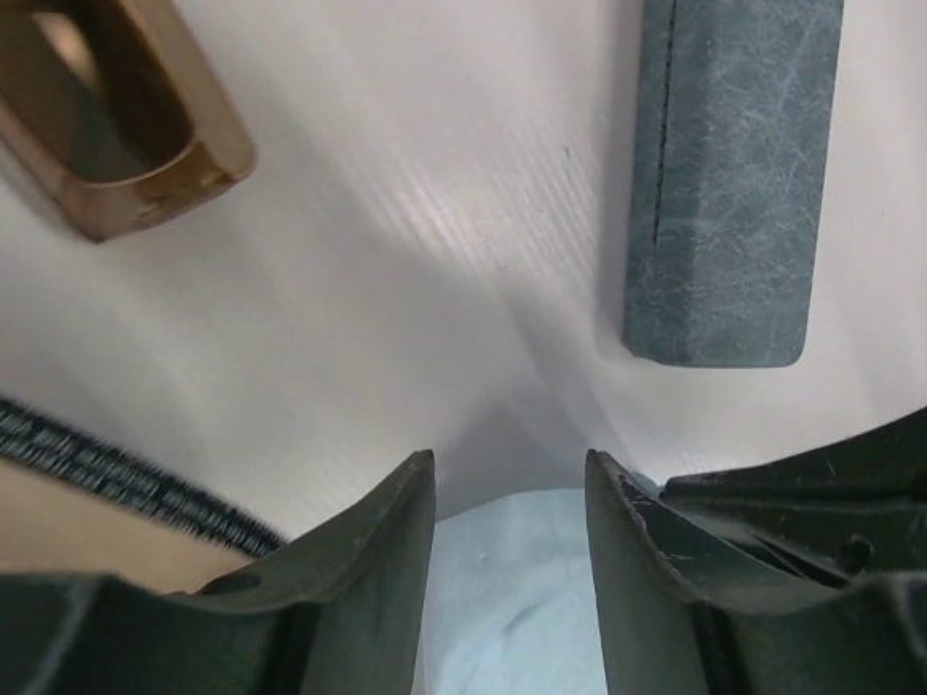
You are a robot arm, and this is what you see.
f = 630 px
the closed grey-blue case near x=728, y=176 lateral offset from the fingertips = right: 71 millimetres
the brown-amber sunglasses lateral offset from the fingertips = left: 88 millimetres
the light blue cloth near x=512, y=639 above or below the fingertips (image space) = below
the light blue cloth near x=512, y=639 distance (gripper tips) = 112 millimetres
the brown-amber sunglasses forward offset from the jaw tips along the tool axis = 48 millimetres
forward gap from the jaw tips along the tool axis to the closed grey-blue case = 101 millimetres
